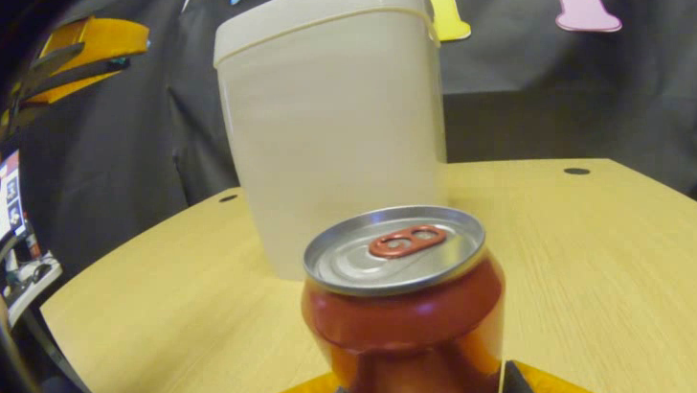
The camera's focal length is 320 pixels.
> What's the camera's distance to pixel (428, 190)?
Approximately 0.246 m.
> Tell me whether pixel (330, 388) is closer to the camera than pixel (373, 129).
Yes.
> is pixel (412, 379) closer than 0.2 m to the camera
Yes.
